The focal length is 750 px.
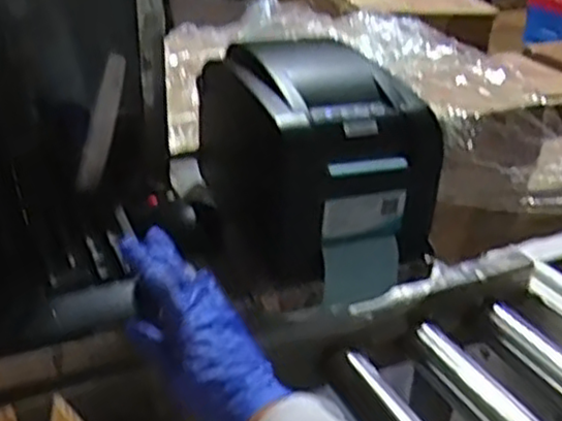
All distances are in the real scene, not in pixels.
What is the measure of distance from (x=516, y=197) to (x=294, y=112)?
33.39 inches

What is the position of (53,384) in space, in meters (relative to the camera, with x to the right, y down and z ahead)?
(-0.169, 0.129, 0.550)

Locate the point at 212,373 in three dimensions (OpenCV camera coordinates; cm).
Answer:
(-4.8, 11.3, 51.7)

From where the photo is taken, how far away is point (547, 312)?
2.889 ft

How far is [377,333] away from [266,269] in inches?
8.00

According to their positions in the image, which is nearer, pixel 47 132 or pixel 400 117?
pixel 400 117

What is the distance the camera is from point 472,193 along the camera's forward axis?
1.328 metres

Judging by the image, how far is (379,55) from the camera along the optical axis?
4.865 feet

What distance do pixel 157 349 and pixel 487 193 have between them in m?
0.911

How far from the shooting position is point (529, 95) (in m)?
1.302

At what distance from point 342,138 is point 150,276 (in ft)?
0.636

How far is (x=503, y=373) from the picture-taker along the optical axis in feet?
2.757

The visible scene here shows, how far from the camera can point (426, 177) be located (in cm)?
64.7

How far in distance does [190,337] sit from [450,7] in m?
1.626

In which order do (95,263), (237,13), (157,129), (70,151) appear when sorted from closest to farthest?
(95,263)
(157,129)
(70,151)
(237,13)

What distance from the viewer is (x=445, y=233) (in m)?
1.399

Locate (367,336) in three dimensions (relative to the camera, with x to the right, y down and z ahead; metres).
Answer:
(0.094, 0.138, 0.820)

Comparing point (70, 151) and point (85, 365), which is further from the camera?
point (70, 151)

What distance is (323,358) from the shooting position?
2.584ft

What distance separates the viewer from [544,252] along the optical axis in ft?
3.370

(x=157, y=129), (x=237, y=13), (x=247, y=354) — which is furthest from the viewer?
(x=237, y=13)

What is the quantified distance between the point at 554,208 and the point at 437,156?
0.861 m
